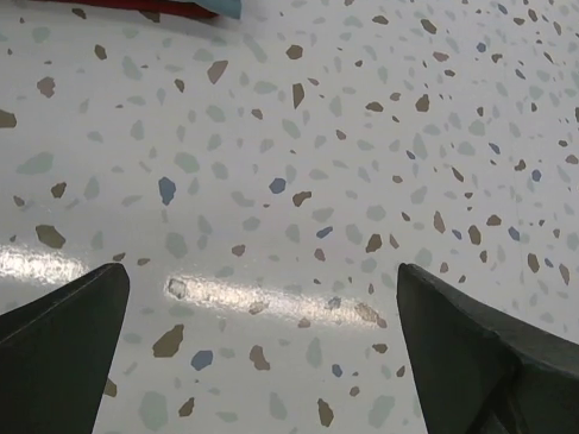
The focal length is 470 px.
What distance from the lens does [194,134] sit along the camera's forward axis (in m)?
0.365

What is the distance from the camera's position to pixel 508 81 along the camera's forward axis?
517 mm

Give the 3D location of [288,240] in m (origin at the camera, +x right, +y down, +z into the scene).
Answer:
(-0.001, 0.019, 0.369)

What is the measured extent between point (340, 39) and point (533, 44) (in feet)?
0.892

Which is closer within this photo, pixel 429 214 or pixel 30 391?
pixel 30 391

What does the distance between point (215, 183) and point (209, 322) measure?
10.5cm

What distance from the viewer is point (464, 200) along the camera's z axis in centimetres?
44.5

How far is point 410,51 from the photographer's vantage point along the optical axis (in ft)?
1.563

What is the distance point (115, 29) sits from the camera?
14.41 inches

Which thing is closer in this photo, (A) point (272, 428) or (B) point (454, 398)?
(B) point (454, 398)

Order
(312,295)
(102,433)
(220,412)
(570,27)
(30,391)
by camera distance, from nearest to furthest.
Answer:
(30,391) → (102,433) → (220,412) → (312,295) → (570,27)

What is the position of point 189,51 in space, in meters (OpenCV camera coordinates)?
(-0.084, -0.140, 0.384)

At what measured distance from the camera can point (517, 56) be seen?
1.759 feet

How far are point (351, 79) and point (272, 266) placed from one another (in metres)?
0.201

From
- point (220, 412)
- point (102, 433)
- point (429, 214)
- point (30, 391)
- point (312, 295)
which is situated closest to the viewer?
point (30, 391)

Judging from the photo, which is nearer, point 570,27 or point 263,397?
point 263,397

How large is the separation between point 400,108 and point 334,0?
0.130m

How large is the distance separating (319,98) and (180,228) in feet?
0.580

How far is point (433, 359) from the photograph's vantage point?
116 millimetres

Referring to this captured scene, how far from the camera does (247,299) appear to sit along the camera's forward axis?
0.344 metres

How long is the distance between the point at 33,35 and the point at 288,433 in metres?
0.348

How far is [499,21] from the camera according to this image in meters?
0.544

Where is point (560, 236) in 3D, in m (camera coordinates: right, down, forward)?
(0.279, 0.020, 0.477)
